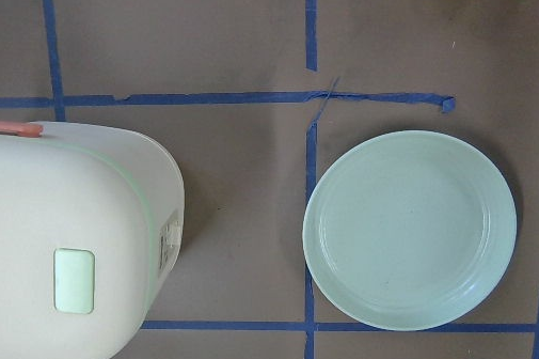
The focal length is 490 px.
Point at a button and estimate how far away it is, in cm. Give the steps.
Pixel: (73, 265)
Opposite edges: (54, 281), (93, 281)
Apparent span = 93 − 54 = 39 px
True span ≈ 2.5 cm
Depth = focal length × true span ÷ apparent span = 490 × 2.5 ÷ 39 = 31.4 cm
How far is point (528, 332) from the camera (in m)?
0.51
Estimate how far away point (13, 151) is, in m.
0.32
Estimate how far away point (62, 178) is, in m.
0.31
